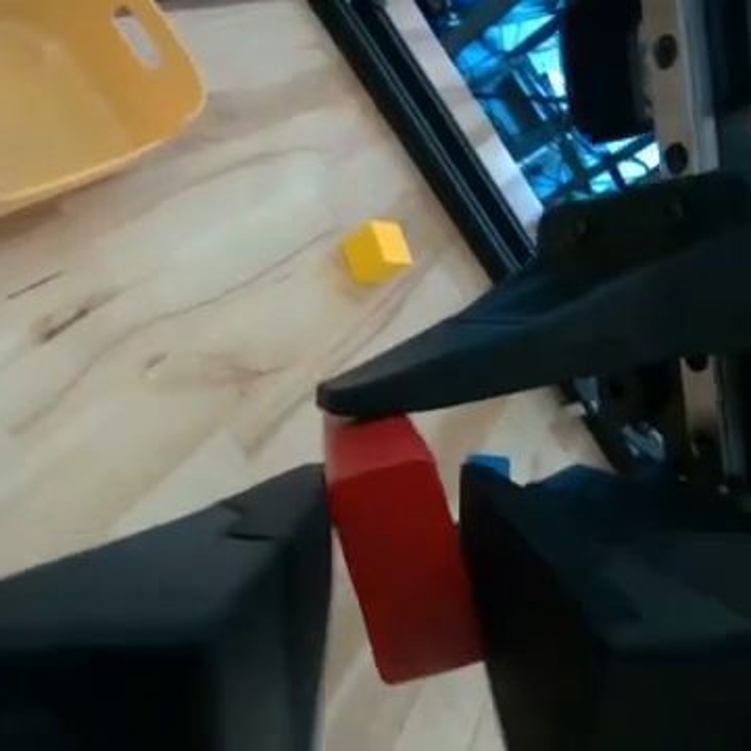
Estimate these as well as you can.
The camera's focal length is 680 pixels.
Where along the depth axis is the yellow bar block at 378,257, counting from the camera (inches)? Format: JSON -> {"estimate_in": 17.0}
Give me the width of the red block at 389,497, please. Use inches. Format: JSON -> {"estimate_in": 0.6}
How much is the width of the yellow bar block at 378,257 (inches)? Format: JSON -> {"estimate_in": 1.5}
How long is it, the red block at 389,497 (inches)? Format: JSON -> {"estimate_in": 1.5}
